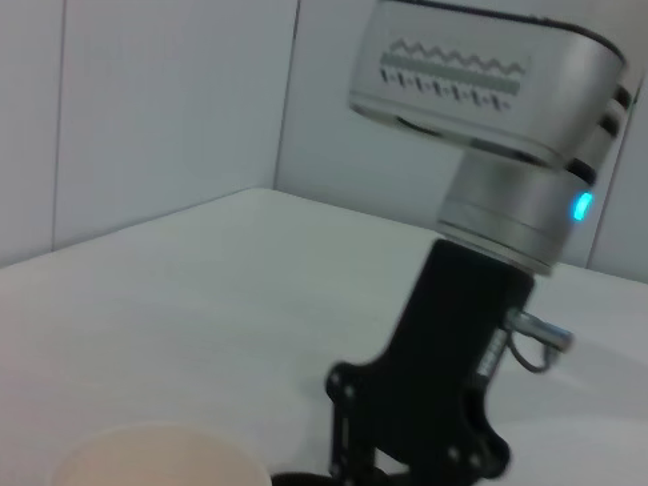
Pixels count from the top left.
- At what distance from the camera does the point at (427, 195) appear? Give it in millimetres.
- approx. 958 mm
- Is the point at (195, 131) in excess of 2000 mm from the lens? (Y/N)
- N
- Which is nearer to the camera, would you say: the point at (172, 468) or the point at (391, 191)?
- the point at (172, 468)
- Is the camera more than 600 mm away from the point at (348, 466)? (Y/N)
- N
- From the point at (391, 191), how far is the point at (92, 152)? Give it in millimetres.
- approx. 392 mm
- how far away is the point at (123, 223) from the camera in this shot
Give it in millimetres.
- approx. 760 mm
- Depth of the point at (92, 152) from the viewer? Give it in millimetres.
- approx. 697 mm
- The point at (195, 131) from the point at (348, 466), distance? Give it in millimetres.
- approx. 567 mm
